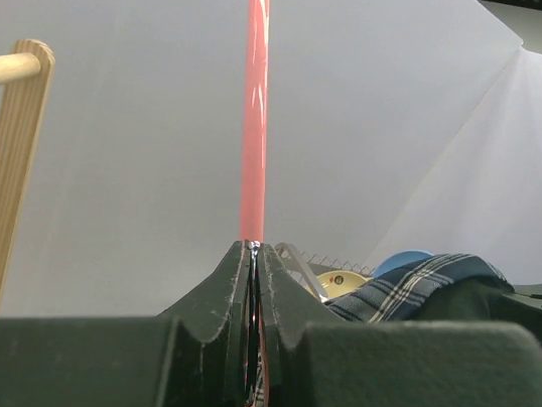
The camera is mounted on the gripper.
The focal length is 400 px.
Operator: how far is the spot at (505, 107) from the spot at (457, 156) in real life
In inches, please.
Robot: 5.9 in
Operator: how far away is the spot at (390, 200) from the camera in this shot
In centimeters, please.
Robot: 107.6 cm
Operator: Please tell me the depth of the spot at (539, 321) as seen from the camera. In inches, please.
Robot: 12.8 in
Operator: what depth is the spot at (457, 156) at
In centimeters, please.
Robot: 100.3 cm
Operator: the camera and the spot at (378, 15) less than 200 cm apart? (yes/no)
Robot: yes
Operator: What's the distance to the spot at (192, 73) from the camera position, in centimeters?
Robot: 71.0 cm
